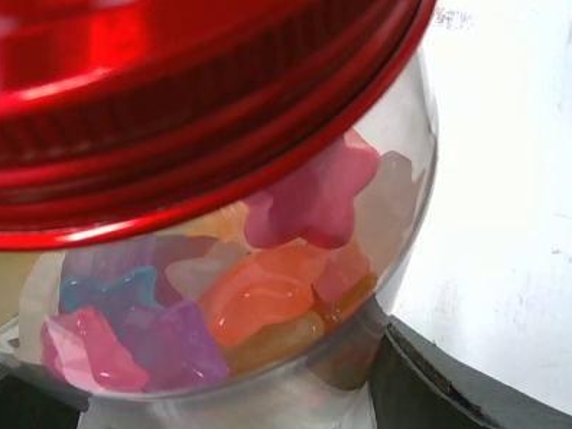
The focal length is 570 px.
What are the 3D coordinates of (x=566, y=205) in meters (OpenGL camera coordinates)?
(0.083, 0.002, -0.173)

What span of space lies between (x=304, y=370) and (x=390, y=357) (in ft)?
0.151

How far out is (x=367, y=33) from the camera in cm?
5.4

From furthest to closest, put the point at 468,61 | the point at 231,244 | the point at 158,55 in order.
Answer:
the point at 468,61, the point at 231,244, the point at 158,55

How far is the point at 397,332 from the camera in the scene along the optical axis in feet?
0.411

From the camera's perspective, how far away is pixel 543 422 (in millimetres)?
78

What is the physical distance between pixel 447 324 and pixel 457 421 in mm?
75

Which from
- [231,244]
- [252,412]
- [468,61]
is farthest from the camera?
[468,61]

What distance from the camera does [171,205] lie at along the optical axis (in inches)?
2.09

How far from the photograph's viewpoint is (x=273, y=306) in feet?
0.227

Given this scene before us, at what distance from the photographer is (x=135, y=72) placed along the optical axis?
1.66 inches

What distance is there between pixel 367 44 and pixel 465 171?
13.4cm

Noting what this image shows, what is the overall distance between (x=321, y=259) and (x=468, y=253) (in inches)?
4.19

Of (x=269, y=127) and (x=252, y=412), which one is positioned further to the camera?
(x=252, y=412)

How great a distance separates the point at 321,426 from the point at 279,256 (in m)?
0.074

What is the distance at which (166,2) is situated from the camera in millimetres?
43

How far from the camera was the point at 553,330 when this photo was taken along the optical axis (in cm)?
15.4

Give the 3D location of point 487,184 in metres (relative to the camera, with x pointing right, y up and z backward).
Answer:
(0.061, 0.009, -0.178)

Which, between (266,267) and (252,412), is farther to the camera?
(252,412)

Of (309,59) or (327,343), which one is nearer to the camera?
(309,59)

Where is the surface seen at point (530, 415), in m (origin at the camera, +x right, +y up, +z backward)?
(0.035, -0.029, -0.082)

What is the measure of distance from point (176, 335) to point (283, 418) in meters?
0.041

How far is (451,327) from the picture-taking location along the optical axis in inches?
6.13
